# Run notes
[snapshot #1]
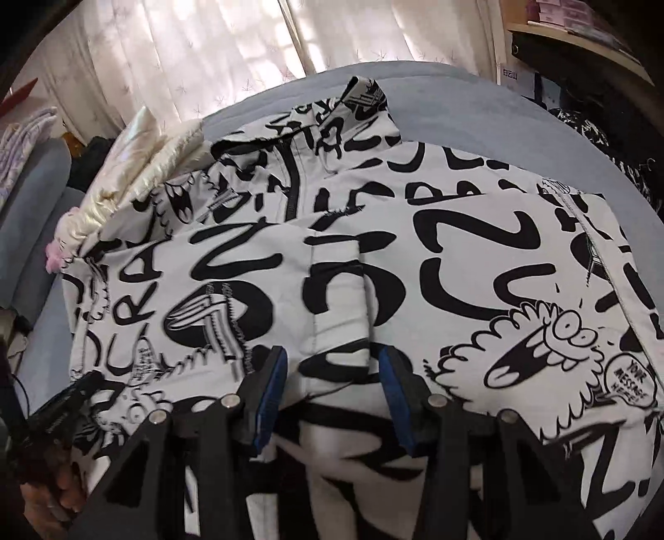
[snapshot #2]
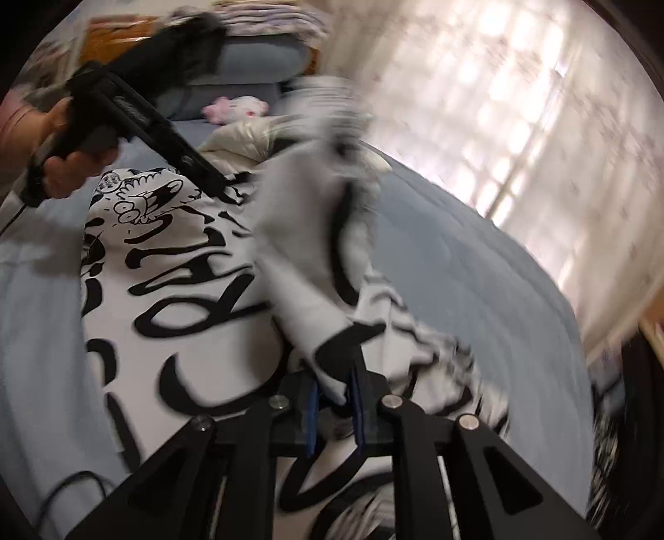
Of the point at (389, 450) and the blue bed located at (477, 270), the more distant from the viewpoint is the blue bed located at (477, 270).
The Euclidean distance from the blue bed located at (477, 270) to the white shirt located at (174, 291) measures 22.4 inches.
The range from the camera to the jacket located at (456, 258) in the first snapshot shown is 6.4 inches.
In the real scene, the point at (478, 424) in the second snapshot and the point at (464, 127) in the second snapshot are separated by 51.2 inches, point to point.
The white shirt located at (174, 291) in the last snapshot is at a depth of 7.8 inches.
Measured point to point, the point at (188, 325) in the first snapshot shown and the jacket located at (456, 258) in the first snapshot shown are 7.9 inches apart.
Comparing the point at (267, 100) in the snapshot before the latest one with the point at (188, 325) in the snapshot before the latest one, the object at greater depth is the point at (267, 100) in the snapshot before the latest one.
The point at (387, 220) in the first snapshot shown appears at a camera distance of 7.7 inches.
